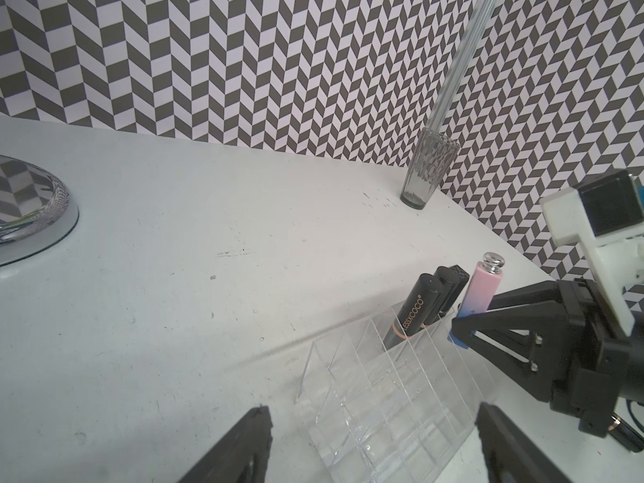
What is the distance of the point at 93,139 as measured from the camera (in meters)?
0.445

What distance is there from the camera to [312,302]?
29.9 centimetres

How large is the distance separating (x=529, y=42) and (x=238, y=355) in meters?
0.813

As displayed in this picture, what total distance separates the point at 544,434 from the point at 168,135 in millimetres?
661

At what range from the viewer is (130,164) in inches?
16.47

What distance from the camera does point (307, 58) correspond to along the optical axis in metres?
0.544

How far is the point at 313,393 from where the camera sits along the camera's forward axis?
0.221 m

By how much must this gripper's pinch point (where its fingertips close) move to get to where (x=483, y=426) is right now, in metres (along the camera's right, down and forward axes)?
(0.035, -0.002, -0.017)

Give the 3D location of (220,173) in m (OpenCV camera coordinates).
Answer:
(-0.157, -0.099, 0.469)

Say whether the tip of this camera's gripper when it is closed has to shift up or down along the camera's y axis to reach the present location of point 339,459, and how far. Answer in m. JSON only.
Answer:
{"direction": "down", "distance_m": 0.088}

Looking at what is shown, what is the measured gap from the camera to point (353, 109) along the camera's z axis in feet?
2.117

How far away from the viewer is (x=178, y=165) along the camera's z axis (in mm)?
454

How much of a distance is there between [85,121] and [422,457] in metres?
0.594

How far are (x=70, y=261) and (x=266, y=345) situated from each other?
185 mm

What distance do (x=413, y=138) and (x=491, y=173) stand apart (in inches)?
9.29

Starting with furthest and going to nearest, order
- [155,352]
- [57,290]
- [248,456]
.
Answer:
1. [57,290]
2. [155,352]
3. [248,456]

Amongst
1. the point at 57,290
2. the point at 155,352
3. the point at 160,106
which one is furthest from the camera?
the point at 160,106

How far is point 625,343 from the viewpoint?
0.122 meters

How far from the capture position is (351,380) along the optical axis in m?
0.235

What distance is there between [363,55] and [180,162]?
16.39 inches

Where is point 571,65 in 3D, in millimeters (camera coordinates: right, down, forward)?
(516, -344, 507)

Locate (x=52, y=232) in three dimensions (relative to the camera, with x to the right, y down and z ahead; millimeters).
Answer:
(-234, -6, 279)

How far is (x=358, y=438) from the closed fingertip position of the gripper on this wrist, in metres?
0.131

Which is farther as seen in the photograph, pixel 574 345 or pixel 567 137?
pixel 567 137

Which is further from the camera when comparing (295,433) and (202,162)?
(202,162)

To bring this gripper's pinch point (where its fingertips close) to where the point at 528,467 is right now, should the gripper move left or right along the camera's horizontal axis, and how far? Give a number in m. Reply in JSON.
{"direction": "right", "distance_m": 0.033}

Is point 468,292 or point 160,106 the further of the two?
point 160,106
